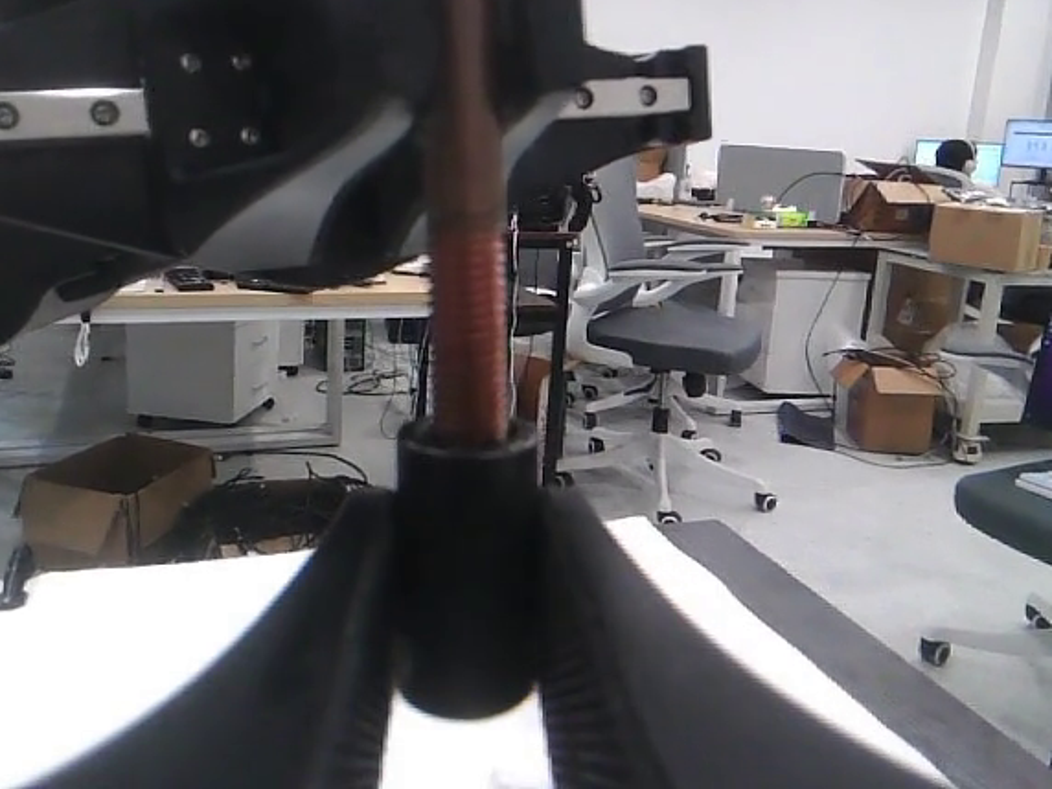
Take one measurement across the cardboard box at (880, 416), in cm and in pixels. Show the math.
Actual size ≈ 31.7 cm
Opposite edges: (873, 452), (891, 367)
Size in pixels = sqrt((891 - 873)^2 + (452 - 367)^2) = 87 px
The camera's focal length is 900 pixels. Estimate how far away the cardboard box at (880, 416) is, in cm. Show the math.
Depth = focal length * actual size / size in pixels = 900 * 31.7 / 87 = 327.9 cm
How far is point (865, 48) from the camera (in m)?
4.838
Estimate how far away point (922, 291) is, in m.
3.469
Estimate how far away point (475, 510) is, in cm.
10.3
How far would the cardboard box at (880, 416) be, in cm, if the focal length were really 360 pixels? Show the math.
Depth = focal length * actual size / size in pixels = 360 * 31.7 / 87 = 131.2 cm
